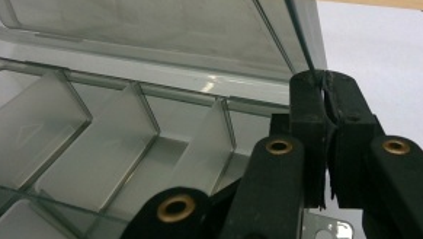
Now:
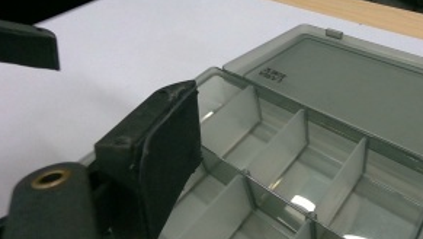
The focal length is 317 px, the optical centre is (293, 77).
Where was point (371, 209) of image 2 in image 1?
hidden
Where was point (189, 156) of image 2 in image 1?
on the gripper
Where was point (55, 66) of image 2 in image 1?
out of view
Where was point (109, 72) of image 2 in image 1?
out of view
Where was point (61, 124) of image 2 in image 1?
out of view
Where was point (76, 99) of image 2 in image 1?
out of view
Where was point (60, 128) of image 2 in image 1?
out of view
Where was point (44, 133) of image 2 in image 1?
out of view
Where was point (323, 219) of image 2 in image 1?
hidden
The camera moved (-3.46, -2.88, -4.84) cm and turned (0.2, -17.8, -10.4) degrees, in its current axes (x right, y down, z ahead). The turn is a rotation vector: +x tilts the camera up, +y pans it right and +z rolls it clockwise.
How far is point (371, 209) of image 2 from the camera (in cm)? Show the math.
Match in image 1: hidden, so can't triangulate
Depth: about 20.7 cm
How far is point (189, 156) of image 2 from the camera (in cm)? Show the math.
Match in image 1: it moves with the camera, so can't triangulate
Depth: about 9.1 cm
